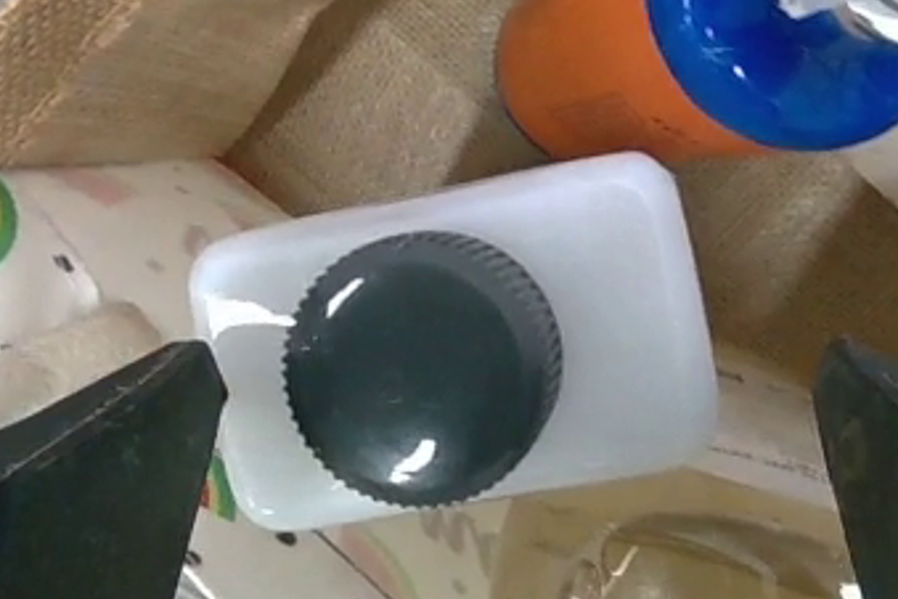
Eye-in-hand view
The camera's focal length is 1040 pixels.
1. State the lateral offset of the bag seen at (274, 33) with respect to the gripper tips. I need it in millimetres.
left by 57
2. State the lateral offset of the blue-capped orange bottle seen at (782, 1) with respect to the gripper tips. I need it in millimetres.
right by 40
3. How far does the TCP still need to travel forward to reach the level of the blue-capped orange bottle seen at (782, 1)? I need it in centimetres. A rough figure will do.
4
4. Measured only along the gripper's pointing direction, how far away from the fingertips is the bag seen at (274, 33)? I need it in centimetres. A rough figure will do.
11
